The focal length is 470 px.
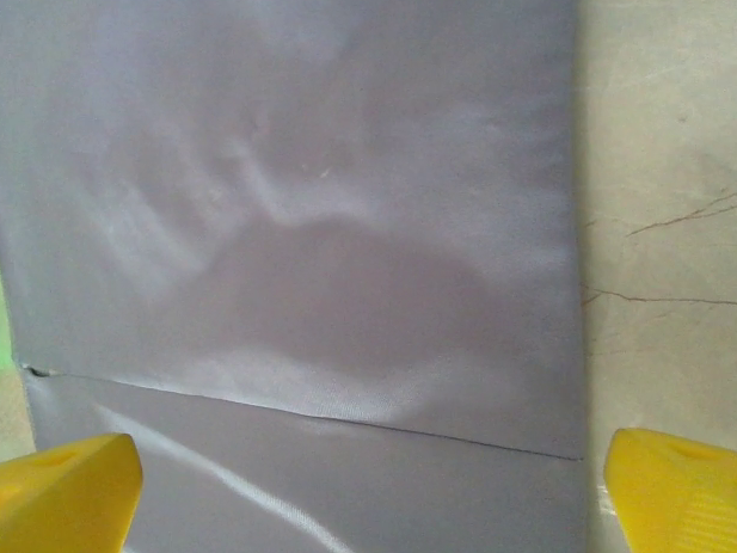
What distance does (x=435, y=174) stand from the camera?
0.455 feet

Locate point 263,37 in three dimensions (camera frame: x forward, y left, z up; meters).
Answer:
(0.169, 0.038, 0.086)

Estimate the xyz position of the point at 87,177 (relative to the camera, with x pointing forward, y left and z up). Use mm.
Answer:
(258, 156, 55)

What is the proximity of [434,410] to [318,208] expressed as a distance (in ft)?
0.259

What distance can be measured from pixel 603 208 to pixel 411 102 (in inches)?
2.44

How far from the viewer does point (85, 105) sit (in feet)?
0.815

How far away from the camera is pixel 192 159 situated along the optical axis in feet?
0.663

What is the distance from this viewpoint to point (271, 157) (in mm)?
175

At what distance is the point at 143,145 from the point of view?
0.222 m

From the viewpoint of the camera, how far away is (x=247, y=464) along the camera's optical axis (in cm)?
21.2

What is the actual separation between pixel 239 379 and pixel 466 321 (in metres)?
0.113

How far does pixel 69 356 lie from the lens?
30.9 centimetres

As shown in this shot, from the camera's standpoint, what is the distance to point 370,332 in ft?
0.528

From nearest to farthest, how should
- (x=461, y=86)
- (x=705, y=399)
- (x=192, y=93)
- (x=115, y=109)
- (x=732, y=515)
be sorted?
(x=732, y=515), (x=705, y=399), (x=461, y=86), (x=192, y=93), (x=115, y=109)

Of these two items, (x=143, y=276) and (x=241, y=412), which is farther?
(x=143, y=276)

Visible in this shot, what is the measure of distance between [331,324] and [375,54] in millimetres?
91

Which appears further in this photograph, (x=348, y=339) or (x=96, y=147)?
(x=96, y=147)

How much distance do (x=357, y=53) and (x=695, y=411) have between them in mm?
135

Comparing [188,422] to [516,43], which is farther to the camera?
[188,422]

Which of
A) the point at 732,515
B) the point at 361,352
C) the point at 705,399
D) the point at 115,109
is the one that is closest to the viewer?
the point at 732,515

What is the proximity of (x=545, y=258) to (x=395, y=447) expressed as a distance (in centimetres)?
8.3

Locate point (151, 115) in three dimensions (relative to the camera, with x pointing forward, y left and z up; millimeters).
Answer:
(215, 101, 75)

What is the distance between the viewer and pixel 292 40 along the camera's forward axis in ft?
0.530
